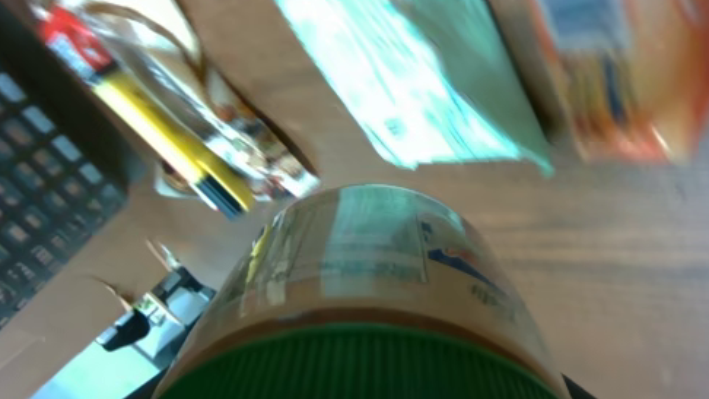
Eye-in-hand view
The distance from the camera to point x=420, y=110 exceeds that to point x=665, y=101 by 0.084 m.
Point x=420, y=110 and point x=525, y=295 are 0.134 m apart.
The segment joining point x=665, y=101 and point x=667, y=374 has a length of 0.192 m.
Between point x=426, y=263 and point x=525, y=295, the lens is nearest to point x=426, y=263.
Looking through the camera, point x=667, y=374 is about 0.220 m away.
